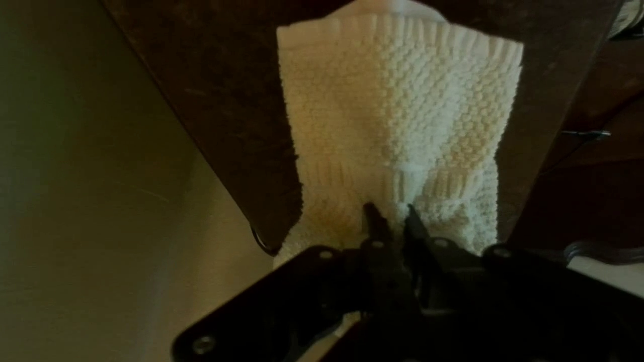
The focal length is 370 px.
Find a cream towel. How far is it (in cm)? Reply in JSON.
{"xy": [402, 100], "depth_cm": 14.8}
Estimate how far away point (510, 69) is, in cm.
15.0
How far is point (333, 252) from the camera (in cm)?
12.1
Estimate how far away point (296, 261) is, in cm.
11.6
